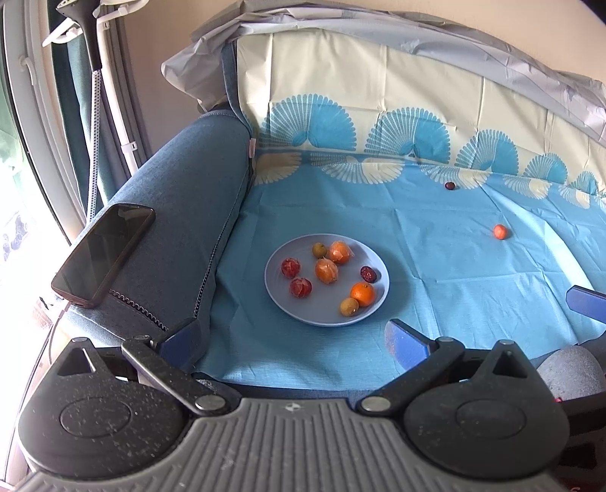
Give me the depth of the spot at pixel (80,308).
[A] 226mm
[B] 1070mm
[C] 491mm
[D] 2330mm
A
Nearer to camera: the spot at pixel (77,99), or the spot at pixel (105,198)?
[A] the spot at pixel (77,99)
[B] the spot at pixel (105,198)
A
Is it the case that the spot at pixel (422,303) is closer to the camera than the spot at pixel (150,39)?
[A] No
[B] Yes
B
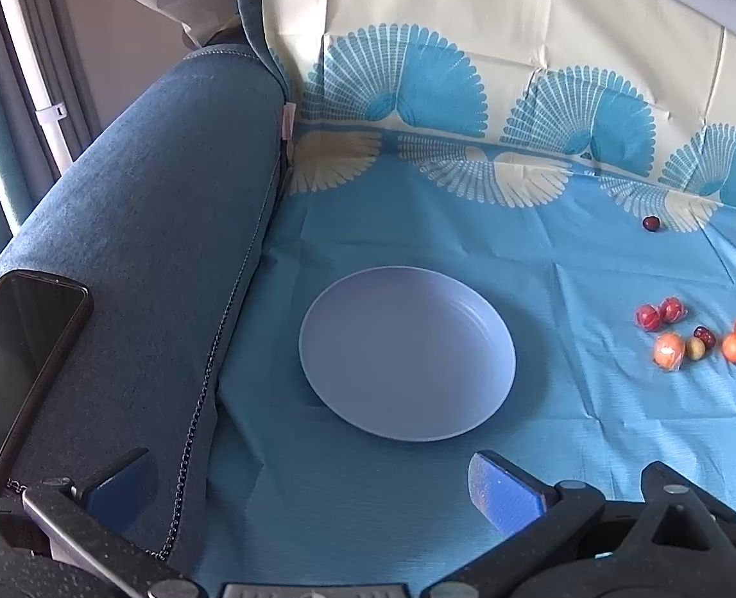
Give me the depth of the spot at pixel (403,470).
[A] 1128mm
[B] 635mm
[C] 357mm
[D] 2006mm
C
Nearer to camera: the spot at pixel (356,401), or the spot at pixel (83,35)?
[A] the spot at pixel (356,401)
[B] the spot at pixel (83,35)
A
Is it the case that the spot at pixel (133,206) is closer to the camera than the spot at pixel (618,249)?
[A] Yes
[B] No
A
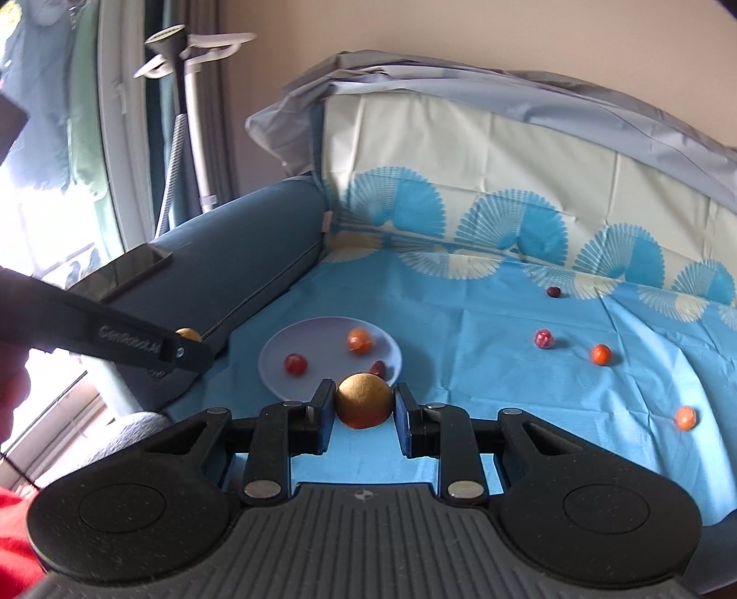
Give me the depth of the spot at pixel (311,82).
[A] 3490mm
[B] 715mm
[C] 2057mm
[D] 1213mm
B
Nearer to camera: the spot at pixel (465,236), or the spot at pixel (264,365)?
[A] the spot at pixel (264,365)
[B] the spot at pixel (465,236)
A
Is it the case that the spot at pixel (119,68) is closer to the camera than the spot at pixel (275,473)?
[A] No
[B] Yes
A
